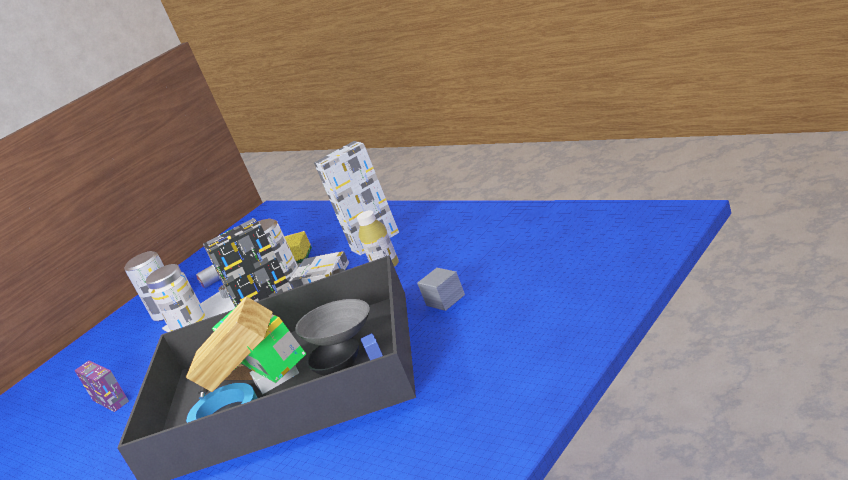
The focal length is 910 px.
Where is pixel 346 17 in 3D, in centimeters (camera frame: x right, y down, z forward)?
(-37.2, -106.7, 434.8)

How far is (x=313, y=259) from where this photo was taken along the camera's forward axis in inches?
65.44

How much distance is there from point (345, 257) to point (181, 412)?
417mm

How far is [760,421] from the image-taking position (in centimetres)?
206.9

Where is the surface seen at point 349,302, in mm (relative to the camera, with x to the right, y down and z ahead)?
(-116, 97, 1409)

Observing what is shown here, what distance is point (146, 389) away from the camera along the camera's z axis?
4.446 feet

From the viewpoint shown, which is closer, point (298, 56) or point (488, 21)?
point (488, 21)

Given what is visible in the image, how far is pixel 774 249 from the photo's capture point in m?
2.659

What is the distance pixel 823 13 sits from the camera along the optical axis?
9.768 ft

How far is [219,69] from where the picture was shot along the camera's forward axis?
205.18 inches

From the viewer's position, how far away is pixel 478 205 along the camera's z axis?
1696 mm

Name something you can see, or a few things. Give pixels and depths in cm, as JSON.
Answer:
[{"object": "block", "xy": [371, 347], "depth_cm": 132.4}, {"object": "cube", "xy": [441, 289], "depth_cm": 138.1}]

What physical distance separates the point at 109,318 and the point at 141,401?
0.555 meters

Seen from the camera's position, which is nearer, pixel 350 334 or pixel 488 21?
pixel 350 334

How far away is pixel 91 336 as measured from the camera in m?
1.779

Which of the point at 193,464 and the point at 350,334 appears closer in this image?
the point at 193,464

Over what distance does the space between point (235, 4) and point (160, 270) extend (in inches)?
137.60

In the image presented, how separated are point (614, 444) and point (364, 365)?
1.160 m
